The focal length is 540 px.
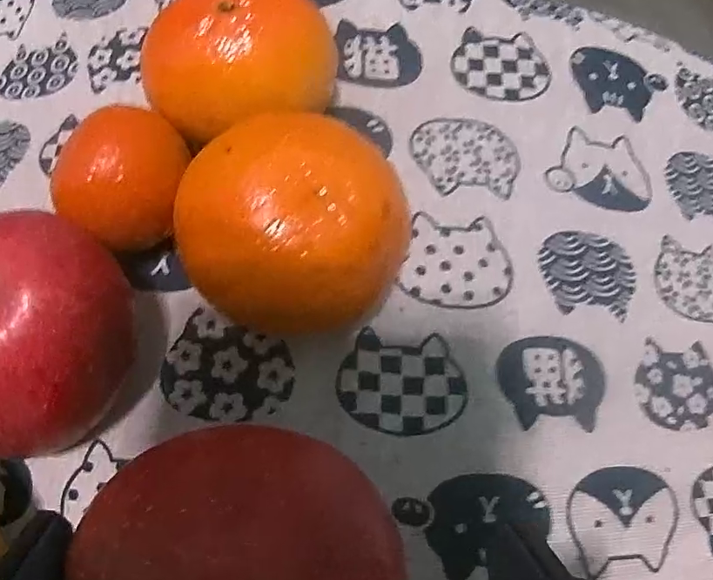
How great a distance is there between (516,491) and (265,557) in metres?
0.096

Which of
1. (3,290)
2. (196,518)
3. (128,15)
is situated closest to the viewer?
(196,518)

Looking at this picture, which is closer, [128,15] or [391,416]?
[391,416]

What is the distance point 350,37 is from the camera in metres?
0.206

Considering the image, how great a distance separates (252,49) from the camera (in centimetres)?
15.0

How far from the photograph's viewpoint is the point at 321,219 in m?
0.129

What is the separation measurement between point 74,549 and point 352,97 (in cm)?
18.1

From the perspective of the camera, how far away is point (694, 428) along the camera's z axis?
160 millimetres

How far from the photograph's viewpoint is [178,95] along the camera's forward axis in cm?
15.4

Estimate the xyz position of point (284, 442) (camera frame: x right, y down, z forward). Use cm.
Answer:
(-1.4, 3.0, 10.1)

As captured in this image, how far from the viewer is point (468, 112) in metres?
0.205

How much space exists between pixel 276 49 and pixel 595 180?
132 mm

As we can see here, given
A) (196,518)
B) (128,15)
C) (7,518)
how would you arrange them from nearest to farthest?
1. (196,518)
2. (7,518)
3. (128,15)

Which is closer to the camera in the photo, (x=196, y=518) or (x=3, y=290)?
(x=196, y=518)

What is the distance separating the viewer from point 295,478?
0.304ft

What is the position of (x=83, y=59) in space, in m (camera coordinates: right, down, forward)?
(-0.116, -0.108, 0.202)

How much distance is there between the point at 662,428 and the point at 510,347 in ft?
0.206

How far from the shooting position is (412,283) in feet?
0.582

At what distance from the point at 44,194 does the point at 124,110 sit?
59 millimetres

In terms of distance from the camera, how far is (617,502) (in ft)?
0.484

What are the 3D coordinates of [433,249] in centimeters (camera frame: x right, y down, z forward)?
(2.7, -1.4, 18.3)

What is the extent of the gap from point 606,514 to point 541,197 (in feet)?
0.377
